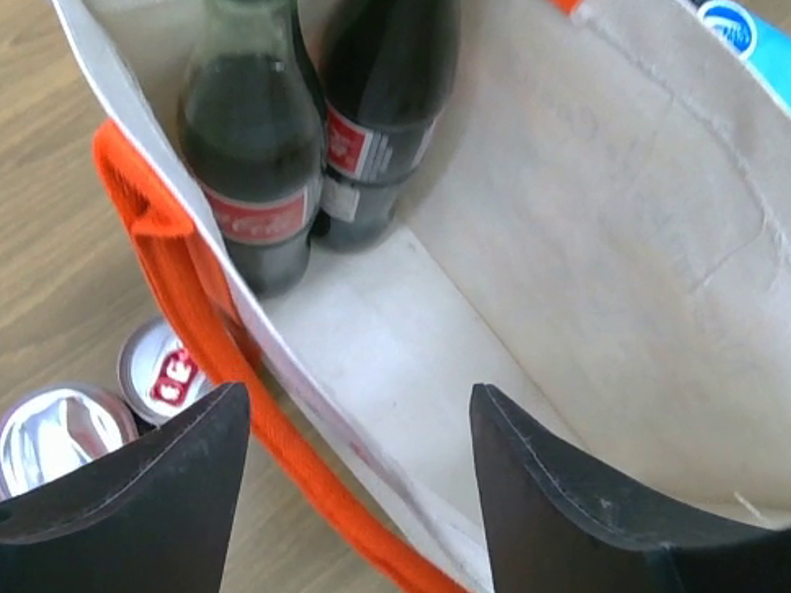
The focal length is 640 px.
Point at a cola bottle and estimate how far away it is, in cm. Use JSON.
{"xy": [252, 136], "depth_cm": 22.4}
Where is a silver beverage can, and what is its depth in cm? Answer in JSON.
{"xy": [66, 423], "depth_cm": 24.7}
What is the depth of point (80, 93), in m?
0.431
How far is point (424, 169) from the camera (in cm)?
39.2
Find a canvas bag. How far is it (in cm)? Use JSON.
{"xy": [626, 244], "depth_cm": 29.8}
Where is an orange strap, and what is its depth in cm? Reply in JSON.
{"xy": [160, 231], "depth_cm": 16.9}
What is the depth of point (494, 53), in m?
0.276
